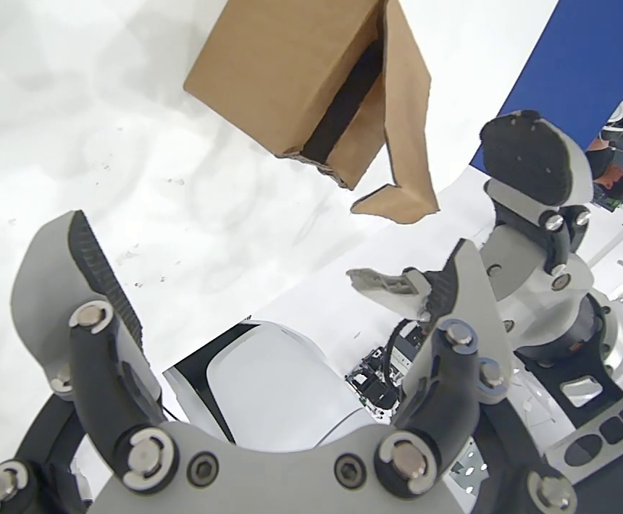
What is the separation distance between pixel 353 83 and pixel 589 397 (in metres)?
0.223

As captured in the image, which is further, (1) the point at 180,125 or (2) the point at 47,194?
(1) the point at 180,125

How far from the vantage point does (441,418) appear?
2.79 inches

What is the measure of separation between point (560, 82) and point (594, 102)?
9.9 centimetres

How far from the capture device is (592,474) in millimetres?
143

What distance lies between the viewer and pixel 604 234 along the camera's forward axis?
667.1 cm

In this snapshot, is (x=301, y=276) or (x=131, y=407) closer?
(x=131, y=407)

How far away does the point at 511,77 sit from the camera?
0.529m

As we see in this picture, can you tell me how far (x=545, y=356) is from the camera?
0.756 ft

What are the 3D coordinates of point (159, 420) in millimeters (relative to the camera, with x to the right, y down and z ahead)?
(-32, 34, 72)

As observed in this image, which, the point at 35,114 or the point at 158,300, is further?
the point at 158,300

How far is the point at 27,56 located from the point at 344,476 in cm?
17.7

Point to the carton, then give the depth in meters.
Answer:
[289,53], 0.148 meters

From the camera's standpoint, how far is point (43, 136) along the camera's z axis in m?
0.142

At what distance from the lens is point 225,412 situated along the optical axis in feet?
1.651

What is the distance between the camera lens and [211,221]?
26.6cm

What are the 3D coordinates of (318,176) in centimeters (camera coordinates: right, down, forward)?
(0.7, -7.9, 33.6)

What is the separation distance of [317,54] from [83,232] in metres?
0.117
